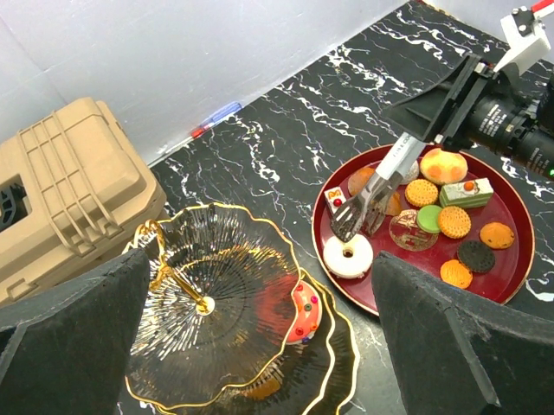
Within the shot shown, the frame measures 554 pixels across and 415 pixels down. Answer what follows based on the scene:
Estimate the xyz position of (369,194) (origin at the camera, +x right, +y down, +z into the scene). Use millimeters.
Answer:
(124, -18, 509)

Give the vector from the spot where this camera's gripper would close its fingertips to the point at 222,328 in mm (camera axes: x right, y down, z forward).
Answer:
(-36, 78, 149)

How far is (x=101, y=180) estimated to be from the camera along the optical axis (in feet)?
1.436

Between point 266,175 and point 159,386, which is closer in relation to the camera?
point 159,386

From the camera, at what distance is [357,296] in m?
0.528

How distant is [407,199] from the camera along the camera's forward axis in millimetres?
596

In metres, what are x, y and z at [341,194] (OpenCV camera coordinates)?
(0.099, -0.021, 0.582)

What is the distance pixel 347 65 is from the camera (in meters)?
0.791

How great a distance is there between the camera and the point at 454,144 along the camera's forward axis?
421 mm

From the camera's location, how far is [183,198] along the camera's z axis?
2.229 feet

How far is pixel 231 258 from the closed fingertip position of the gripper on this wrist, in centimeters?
18.1

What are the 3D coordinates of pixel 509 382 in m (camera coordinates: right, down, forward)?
(0.042, 0.032, 0.068)

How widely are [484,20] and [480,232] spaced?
504 mm

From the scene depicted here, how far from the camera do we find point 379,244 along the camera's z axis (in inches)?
22.30

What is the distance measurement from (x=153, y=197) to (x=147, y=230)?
0.129 meters

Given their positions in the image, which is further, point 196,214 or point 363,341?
point 363,341

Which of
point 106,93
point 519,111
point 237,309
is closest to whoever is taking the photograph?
point 237,309

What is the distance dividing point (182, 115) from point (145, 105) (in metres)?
0.077

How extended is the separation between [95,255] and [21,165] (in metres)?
0.161

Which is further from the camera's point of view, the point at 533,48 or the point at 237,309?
the point at 533,48

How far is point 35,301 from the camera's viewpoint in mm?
89

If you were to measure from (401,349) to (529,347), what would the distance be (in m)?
0.060

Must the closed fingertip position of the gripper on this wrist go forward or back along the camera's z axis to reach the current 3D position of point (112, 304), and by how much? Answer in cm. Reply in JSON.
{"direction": "back", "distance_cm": 3.7}

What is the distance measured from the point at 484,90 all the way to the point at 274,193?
357 mm

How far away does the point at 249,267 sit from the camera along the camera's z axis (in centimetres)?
31.7

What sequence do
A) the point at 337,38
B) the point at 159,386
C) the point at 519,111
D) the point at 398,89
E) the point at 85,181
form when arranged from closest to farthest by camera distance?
1. the point at 159,386
2. the point at 519,111
3. the point at 85,181
4. the point at 398,89
5. the point at 337,38

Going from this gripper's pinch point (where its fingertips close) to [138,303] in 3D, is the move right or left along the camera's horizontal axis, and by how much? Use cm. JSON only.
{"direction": "left", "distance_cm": 4.4}
